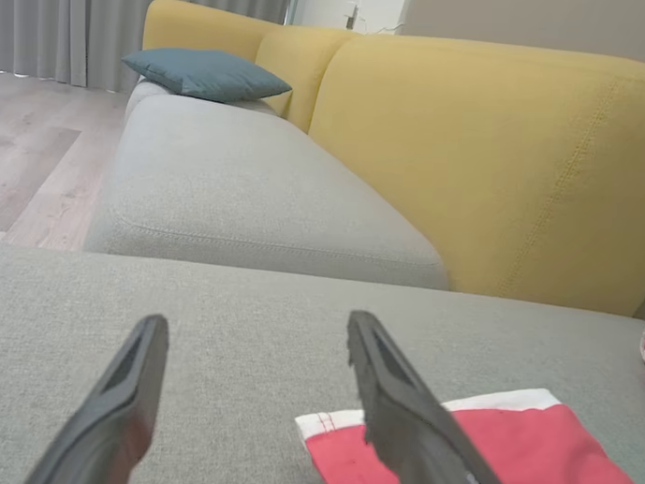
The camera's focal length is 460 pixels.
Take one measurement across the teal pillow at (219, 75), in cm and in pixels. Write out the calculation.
True size ≈ 64.6 cm
Edges: (124, 58), (289, 89)
Size in pixels = sqrt((289 - 124)^2 + (89 - 58)^2) = 168 px
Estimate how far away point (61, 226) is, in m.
1.288
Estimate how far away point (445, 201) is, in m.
0.822
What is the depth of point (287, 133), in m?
1.276
